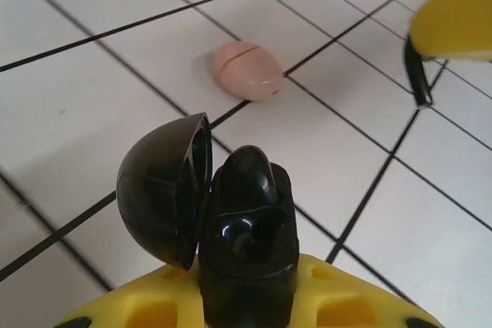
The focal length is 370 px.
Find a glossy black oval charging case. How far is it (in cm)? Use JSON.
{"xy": [238, 214], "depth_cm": 8.0}
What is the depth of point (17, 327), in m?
0.131
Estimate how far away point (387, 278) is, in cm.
19.8
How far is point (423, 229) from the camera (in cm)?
23.0
